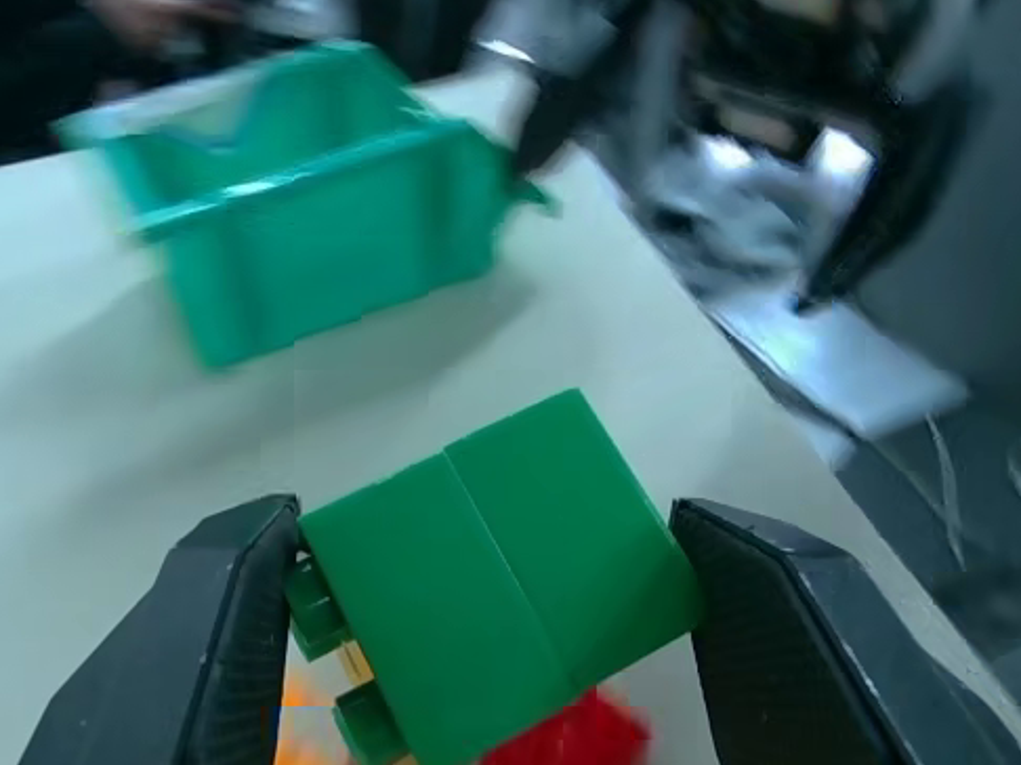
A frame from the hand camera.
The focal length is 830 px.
**Question:** For my lab report, what is the width of the teal bin at [305, 198]? Tell me briefly.
**Answer:** My estimate is 14 centimeters.

**Question:** How far back from the lens is the teal bin at [305, 198]? Tell me briefly.
**Answer:** Maybe 32 centimeters.

**Question:** The green block at [494, 576] — depth? Tell me briefly.
**Answer:** Close to 10 centimeters.

**Question:** How far do you reckon the green block at [494, 576] is from the teal bin at [305, 198]? Tell me briefly.
**Answer:** I get 26 centimeters.

